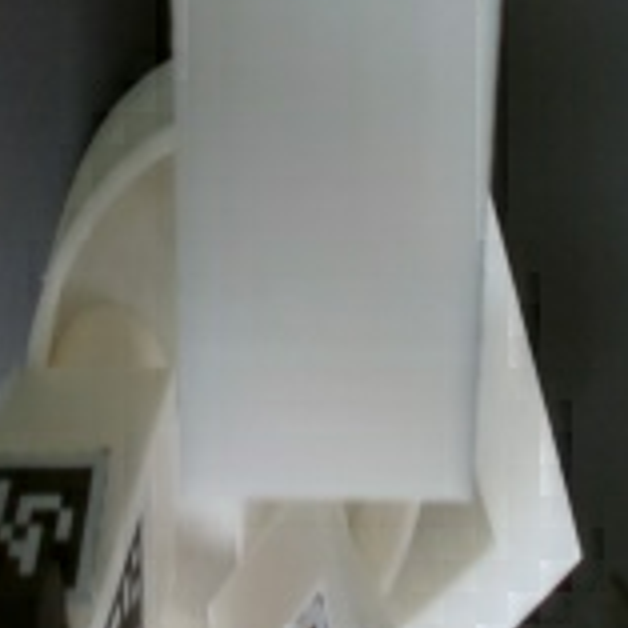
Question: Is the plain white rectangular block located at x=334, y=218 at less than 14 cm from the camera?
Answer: Yes.

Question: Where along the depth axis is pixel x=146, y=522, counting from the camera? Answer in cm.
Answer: 13.0 cm.

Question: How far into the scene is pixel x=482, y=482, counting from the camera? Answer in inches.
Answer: 6.8 in.

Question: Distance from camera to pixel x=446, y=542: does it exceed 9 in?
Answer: No.

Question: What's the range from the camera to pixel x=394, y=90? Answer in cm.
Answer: 6.8 cm.

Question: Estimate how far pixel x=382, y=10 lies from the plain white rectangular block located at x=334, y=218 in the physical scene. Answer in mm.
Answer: 13 mm.

